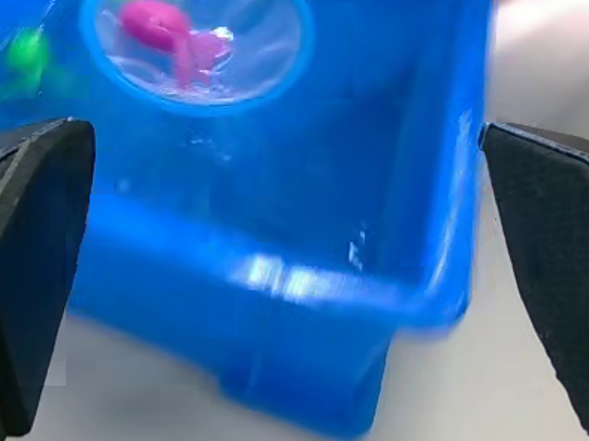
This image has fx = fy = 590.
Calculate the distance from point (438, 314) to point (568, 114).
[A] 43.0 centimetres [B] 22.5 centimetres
[B] 22.5 centimetres
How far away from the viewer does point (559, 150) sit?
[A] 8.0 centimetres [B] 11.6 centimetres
[A] 8.0 centimetres
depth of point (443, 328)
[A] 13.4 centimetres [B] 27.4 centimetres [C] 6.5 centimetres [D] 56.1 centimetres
[A] 13.4 centimetres
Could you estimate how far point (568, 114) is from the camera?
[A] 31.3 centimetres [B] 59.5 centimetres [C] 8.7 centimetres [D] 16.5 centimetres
[A] 31.3 centimetres
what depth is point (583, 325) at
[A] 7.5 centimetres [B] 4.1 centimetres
[A] 7.5 centimetres
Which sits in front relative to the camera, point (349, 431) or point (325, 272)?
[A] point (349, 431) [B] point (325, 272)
[B] point (325, 272)
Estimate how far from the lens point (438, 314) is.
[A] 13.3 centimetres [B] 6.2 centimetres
[A] 13.3 centimetres
